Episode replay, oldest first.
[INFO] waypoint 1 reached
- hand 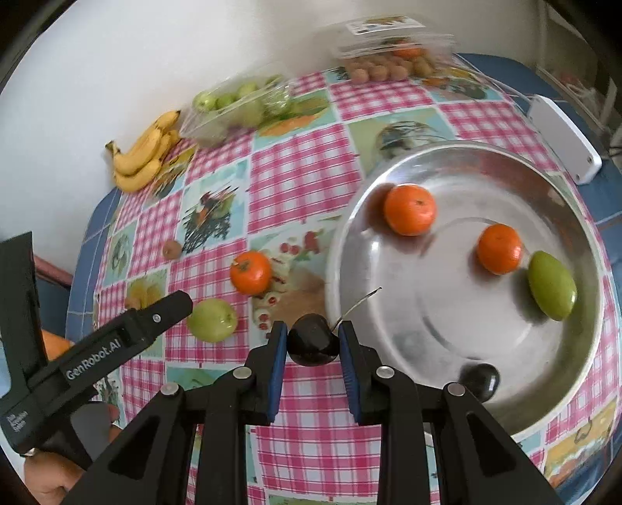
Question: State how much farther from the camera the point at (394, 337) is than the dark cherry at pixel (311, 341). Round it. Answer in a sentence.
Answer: The difference in camera distance, the point at (394, 337) minus the dark cherry at pixel (311, 341), is 0.04 m.

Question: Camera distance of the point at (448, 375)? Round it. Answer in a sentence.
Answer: Looking through the camera, the point at (448, 375) is about 0.13 m away.

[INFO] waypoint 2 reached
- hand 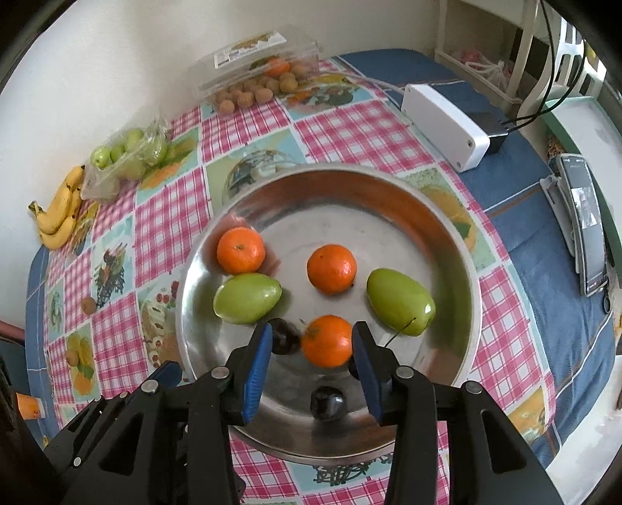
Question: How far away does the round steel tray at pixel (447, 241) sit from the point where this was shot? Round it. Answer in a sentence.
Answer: The round steel tray at pixel (447, 241) sits 0.15 m from the camera.

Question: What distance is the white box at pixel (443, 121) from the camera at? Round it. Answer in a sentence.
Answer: From where the picture was taken, the white box at pixel (443, 121) is about 0.18 m away.

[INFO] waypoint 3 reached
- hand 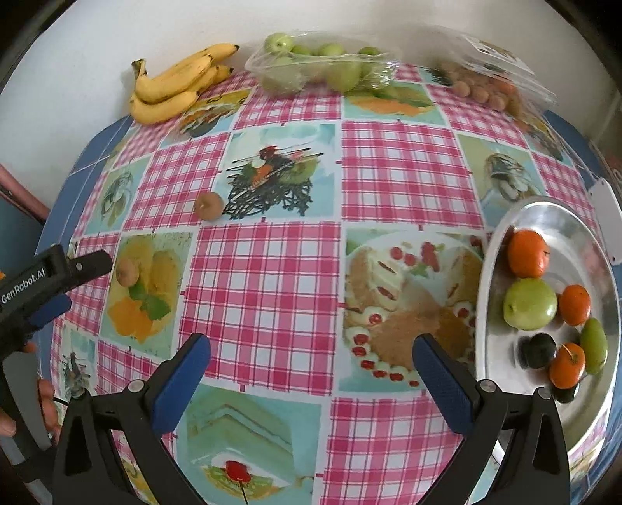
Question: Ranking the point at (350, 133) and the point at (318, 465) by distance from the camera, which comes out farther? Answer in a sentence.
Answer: For the point at (350, 133) versus the point at (318, 465), the deeper object is the point at (350, 133).

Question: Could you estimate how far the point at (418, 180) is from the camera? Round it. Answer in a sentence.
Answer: The distance between the lens and the point at (418, 180) is 0.18 m.

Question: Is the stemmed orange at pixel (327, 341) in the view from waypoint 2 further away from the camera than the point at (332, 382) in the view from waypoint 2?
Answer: Nope.

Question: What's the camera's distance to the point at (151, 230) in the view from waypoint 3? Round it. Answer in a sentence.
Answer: The distance between the lens and the point at (151, 230) in the view from waypoint 3 is 0.20 m.

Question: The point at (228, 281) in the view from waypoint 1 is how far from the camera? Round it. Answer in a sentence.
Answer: Measured from the camera, the point at (228, 281) in the view from waypoint 1 is 0.22 m away.

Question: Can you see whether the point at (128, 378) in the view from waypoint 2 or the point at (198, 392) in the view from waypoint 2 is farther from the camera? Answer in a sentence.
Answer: Out of the point at (128, 378) in the view from waypoint 2 and the point at (198, 392) in the view from waypoint 2, the one further from the camera is the point at (128, 378) in the view from waypoint 2.

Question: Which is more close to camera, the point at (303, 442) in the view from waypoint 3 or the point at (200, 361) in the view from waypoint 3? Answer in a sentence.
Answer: Between the point at (303, 442) in the view from waypoint 3 and the point at (200, 361) in the view from waypoint 3, the one closer to the camera is the point at (200, 361) in the view from waypoint 3.

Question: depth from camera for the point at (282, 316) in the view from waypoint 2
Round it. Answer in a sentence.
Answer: Measured from the camera, the point at (282, 316) in the view from waypoint 2 is 0.19 m away.

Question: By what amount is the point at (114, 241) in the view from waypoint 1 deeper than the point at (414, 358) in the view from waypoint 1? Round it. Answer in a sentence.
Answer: Compared with the point at (414, 358) in the view from waypoint 1, the point at (114, 241) in the view from waypoint 1 is farther from the lens by 0.22 m.

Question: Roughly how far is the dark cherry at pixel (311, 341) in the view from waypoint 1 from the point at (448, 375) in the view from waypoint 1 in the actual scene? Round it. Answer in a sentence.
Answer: The distance from the dark cherry at pixel (311, 341) in the view from waypoint 1 to the point at (448, 375) in the view from waypoint 1 is 0.11 m.

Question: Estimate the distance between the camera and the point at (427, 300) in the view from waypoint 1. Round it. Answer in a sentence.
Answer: The depth at the point at (427, 300) in the view from waypoint 1 is 0.16 m.

